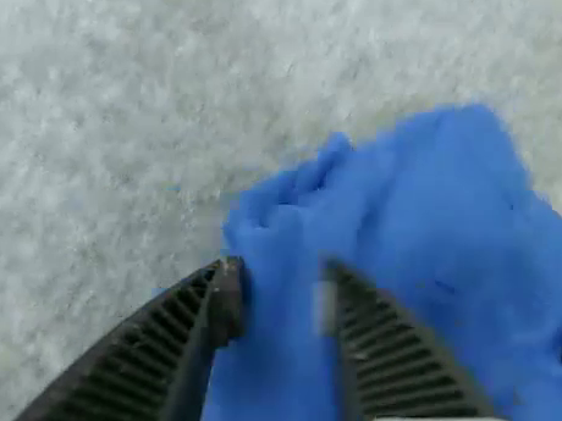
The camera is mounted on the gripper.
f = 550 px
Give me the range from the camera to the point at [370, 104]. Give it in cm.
~23.9 cm
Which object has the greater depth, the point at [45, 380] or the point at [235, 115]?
The point at [235, 115]
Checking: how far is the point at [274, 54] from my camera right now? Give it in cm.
~22.9 cm
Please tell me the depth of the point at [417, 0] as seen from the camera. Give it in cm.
~26.0 cm
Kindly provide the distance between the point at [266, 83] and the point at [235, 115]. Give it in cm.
~2.0 cm
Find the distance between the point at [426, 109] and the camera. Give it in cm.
~24.8 cm
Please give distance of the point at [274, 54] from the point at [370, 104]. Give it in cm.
~4.7 cm
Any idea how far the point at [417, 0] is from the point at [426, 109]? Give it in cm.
~5.5 cm
